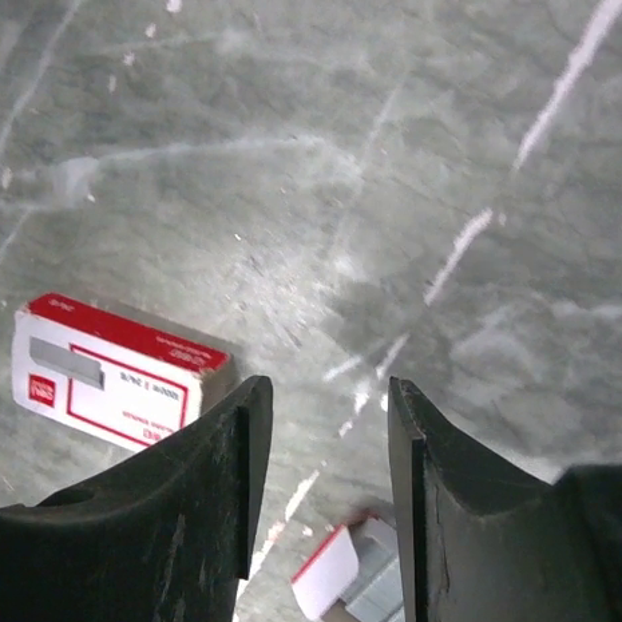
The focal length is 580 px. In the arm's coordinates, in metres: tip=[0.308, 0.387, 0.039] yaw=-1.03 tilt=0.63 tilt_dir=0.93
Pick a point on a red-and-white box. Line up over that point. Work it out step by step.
Red-and-white box: at (122, 375)
Spot straight below the gripper: (357, 355)
Error right in the image ≈ -0.071 m
Error up in the image ≈ -0.008 m
Image right, in the arm's axes = (cos(yaw), sin(yaw)) = (cos(-1.03), sin(-1.03)) = (0.515, -0.857)
Image up, in the arm's axes = (-sin(yaw), cos(yaw)) = (0.857, 0.515)
Move = error right × image right + error up × image up = -0.071 × (0.515, -0.857) + (-0.008) × (0.857, 0.515) = (-0.043, 0.057) m
Target = tip + move = (0.308, 0.387) + (-0.043, 0.057) = (0.265, 0.444) m
Length of the move = √((-0.043)² + 0.057²) = 0.071 m
Lined up already (within 0.02 m)? 0.071 ≥ 0.02, so no
